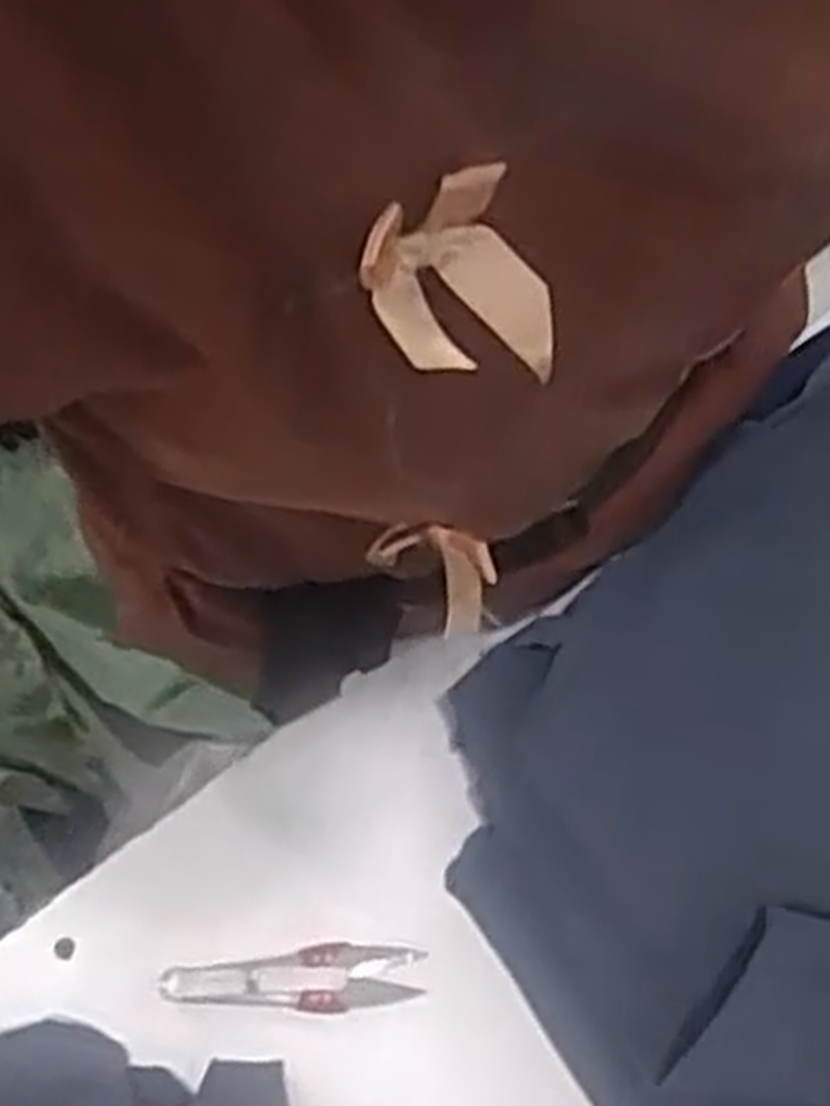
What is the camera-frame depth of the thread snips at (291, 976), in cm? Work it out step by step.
Opposite edges: (157, 990), (424, 990)
Actual size parallel to the image plane ≈ 10.8 cm
Size in the image = 424 − 157 = 267 px
Focal length ≈ 1330 px
Distance from the camera = focal length × actual size ÷ size in the image = 1330 × 10.8 ÷ 267 = 53.8 cm
